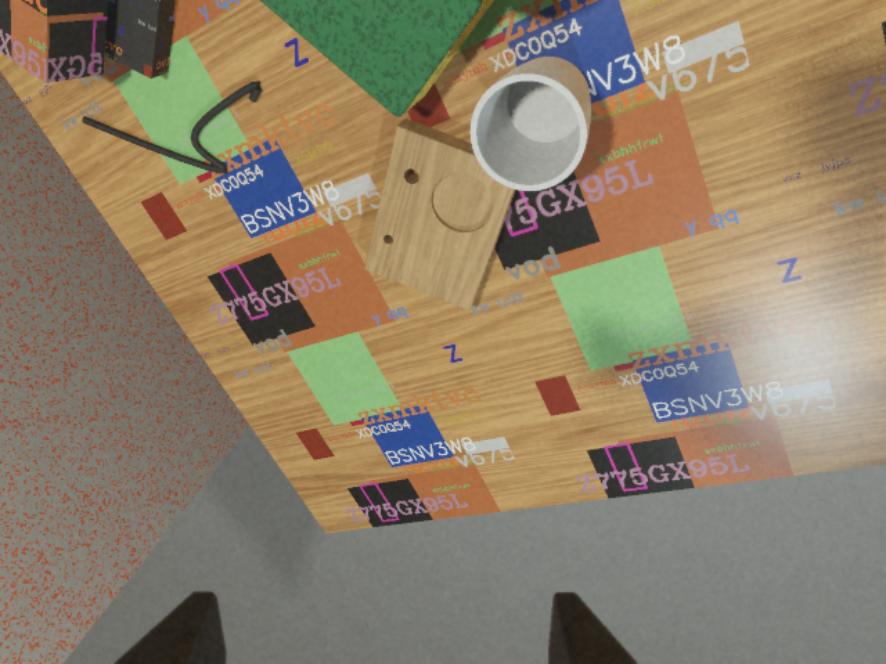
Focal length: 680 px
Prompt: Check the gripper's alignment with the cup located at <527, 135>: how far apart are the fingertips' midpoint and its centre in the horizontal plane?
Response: 0.026 m.

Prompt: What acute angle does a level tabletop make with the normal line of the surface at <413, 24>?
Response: 90°.

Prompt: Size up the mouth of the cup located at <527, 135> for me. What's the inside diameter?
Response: 0.048 m.

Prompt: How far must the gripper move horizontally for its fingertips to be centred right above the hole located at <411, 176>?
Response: 0.093 m.

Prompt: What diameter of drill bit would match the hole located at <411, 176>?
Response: 0.009 m.

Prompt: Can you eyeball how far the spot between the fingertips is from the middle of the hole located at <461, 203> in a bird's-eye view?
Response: 0.071 m.

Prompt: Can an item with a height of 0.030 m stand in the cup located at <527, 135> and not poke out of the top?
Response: Yes.

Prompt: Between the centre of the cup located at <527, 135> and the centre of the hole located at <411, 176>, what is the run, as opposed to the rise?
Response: 0.085 m.

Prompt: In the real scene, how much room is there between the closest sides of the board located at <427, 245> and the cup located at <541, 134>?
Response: 0.012 m.

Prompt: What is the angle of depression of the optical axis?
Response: 53°.

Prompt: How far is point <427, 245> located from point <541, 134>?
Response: 0.095 m.

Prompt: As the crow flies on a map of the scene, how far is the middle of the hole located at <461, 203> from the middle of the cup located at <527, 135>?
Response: 0.071 m.

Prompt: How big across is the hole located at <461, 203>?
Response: 0.037 m.

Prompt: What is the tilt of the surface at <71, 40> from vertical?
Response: 12°.

